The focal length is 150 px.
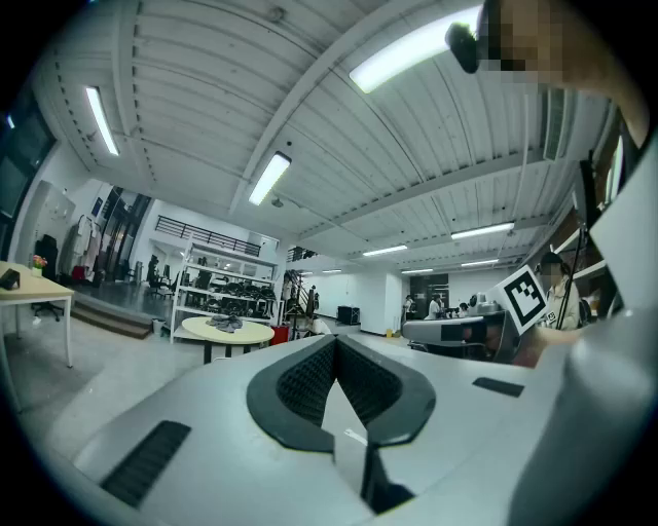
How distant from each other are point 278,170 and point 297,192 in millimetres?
981

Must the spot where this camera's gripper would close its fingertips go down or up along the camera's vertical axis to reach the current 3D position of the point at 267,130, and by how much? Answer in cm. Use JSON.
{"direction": "up", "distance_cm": 136.8}

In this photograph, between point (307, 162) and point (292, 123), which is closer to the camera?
point (292, 123)

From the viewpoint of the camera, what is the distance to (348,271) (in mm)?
6577

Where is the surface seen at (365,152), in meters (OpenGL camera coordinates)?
(0.405, 1.332, -1.636)

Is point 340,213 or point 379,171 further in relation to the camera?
point 340,213

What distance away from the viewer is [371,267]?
590.2cm

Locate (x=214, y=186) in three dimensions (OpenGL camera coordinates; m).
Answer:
(-2.206, 1.415, -2.325)

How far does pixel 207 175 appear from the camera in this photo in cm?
202.5

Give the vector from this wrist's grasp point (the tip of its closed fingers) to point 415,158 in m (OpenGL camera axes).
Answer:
(1.029, 1.335, -1.467)

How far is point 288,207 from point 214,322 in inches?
96.13

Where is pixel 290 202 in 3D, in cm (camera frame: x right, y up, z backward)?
(-81.1, 114.8, -284.9)

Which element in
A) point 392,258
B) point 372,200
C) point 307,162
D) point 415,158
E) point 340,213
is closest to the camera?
point 415,158

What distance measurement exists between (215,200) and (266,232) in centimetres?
144.5

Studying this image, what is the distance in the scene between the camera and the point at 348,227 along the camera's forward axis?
3.66 meters

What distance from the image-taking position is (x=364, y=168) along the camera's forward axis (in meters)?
1.90

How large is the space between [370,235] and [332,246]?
1.43 meters

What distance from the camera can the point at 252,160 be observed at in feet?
5.22

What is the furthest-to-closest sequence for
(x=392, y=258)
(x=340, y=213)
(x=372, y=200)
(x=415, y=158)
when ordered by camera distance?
(x=392, y=258) > (x=340, y=213) > (x=372, y=200) > (x=415, y=158)

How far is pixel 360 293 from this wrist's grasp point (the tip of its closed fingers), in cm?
619.0

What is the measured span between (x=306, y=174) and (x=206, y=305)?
9.595ft

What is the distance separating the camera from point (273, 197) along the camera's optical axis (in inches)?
106.87

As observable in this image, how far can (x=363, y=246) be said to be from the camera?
4.64m

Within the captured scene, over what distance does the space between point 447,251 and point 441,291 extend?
213.2 centimetres

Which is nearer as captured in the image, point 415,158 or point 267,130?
point 267,130

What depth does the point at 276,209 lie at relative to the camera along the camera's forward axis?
3.10 metres

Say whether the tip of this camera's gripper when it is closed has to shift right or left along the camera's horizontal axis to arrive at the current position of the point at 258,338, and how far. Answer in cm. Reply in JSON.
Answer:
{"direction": "left", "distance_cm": 70.8}
